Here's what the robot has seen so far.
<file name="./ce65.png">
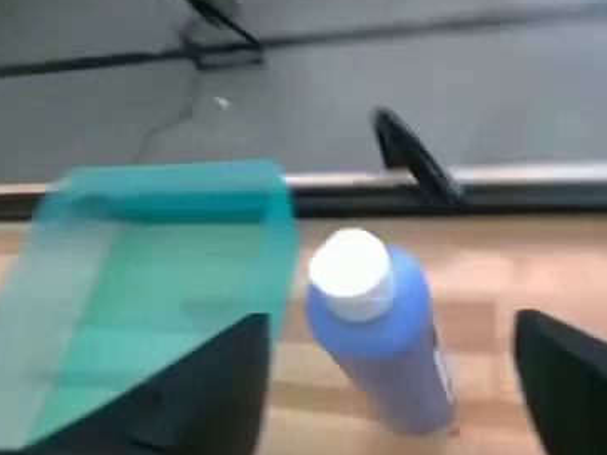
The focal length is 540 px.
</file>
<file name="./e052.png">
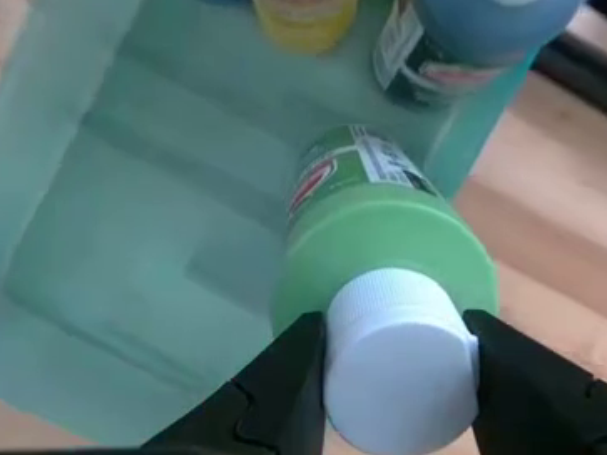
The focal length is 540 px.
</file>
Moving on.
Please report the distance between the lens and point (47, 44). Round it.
Approximately 28 centimeters.

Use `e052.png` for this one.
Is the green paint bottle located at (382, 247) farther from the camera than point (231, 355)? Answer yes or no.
No.

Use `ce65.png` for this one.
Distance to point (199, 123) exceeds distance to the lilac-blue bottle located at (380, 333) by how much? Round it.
Point (199, 123) is 166 centimeters farther back.

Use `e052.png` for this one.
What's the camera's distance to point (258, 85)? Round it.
Point (258, 85) sits about 28 centimeters away.

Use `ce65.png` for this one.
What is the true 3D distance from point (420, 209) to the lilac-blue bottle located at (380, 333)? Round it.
Straight line: 19 centimeters.

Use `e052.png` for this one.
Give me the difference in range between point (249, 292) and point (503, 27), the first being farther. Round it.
Depth difference is 15 centimeters.

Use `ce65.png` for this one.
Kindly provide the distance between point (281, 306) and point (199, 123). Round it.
Looks like 157 centimeters.

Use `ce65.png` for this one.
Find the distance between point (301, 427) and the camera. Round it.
It's about 32 centimeters away.

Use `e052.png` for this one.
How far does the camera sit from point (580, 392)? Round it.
I'd say 7 centimeters.

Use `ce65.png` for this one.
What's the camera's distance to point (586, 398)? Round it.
Close to 8 centimeters.

